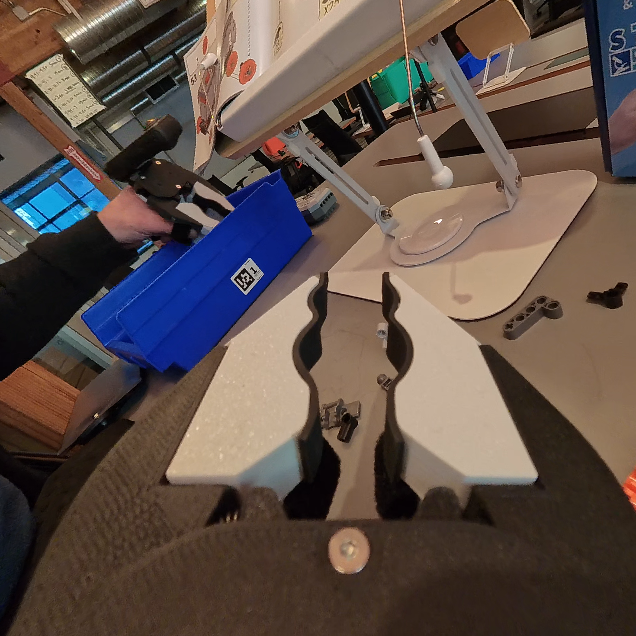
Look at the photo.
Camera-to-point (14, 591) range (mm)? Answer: 281
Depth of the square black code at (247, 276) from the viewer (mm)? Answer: 461
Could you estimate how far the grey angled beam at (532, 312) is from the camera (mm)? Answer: 189
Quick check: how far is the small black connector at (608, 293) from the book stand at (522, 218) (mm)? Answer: 111
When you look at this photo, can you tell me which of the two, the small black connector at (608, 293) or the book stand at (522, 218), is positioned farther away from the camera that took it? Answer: book stand
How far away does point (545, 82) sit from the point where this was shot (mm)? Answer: 426
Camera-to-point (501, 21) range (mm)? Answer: 1542
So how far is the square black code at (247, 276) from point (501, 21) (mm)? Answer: 1995
